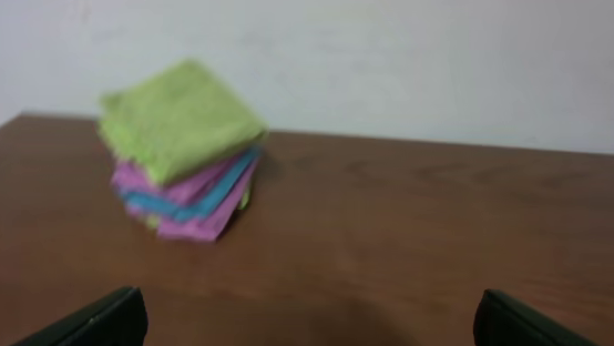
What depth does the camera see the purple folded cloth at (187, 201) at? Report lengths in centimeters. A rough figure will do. 38 centimeters
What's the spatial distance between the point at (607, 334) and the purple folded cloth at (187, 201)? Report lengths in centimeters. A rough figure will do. 45 centimeters
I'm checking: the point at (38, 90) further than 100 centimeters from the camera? no
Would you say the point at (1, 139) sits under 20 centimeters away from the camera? no
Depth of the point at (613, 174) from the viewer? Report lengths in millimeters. 584 millimeters
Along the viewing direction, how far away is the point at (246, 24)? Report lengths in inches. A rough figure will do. 23 inches
